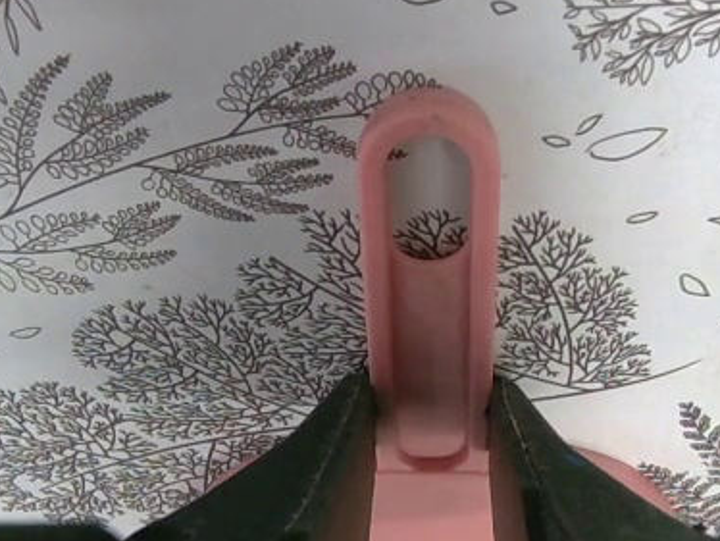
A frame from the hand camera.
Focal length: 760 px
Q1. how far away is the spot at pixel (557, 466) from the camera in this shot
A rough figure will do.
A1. Approx. 0.09 meters.

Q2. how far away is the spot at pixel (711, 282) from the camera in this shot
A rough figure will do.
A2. Approx. 0.12 meters.

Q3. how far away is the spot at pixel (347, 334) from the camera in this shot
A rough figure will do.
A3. Approx. 0.14 meters.

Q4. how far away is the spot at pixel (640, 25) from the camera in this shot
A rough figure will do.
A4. Approx. 0.10 meters.

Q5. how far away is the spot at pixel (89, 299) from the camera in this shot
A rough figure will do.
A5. Approx. 0.14 meters.

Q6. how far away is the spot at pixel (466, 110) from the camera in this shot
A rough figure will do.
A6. Approx. 0.10 meters.

